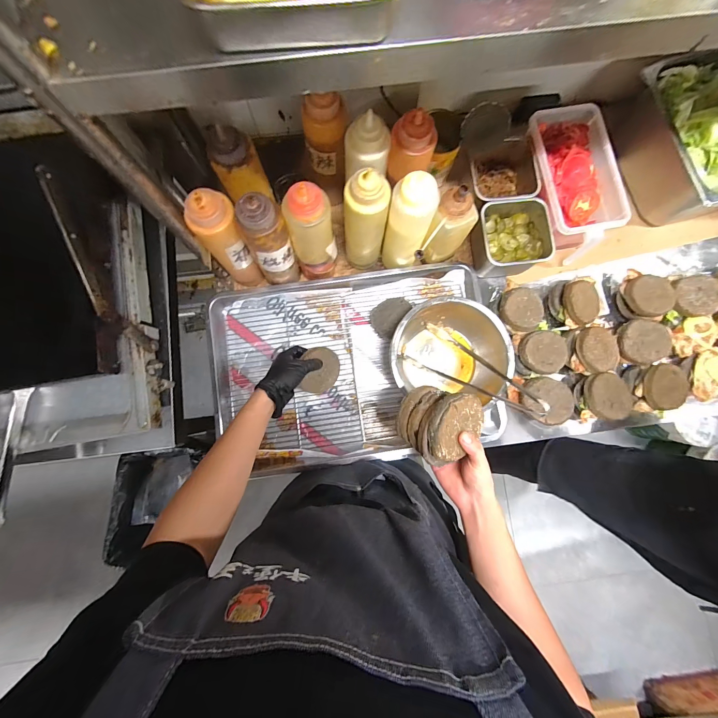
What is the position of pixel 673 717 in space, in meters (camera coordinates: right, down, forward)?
(1.144, 1.304, 1.151)

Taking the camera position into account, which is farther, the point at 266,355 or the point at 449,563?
the point at 266,355

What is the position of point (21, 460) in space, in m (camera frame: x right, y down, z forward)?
(-0.578, 0.174, 0.543)

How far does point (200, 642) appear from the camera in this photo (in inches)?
7.74

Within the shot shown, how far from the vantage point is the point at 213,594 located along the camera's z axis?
241mm

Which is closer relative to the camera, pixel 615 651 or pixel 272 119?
pixel 272 119

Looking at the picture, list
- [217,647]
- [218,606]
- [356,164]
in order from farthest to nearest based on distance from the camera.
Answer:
[356,164]
[218,606]
[217,647]

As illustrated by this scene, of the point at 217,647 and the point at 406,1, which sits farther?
the point at 406,1

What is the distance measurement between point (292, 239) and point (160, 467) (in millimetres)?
930

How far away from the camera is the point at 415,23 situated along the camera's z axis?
0.334 m

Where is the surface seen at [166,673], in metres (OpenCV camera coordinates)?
(-0.109, 0.177, 0.178)

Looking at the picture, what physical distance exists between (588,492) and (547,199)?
74.7 centimetres

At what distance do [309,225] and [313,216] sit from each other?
0.050 ft

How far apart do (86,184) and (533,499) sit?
176.6 cm

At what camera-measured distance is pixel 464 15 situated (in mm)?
326

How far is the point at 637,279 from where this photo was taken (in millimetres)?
687

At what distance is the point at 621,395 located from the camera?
654mm

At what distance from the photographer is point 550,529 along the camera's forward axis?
138.8 centimetres

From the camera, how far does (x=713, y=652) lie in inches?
50.88

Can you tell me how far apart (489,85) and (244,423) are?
91.5 centimetres

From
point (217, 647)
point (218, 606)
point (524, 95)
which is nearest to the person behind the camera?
point (217, 647)

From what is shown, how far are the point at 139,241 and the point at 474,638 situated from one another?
2.587 ft

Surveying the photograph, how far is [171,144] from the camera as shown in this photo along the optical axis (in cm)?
74.1
